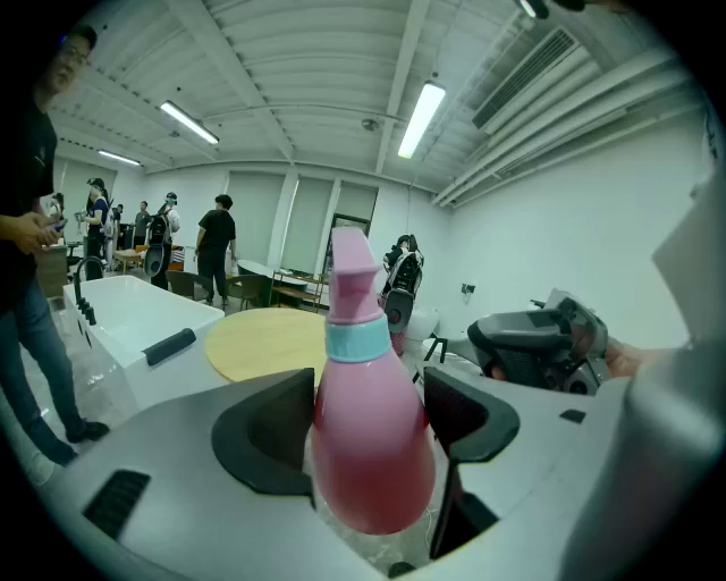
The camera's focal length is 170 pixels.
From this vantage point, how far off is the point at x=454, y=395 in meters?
0.06
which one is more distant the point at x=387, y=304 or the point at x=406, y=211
point at x=406, y=211
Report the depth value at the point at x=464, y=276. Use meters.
2.29
